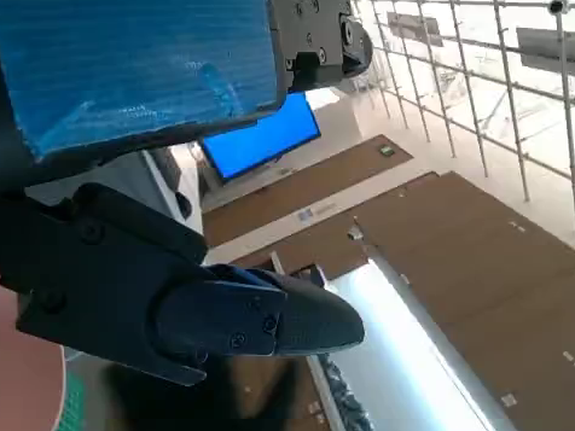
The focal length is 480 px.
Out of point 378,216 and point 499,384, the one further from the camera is point 378,216.
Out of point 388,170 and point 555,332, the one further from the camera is point 388,170.
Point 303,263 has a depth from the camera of 383 cm.
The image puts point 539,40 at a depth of 328 cm.
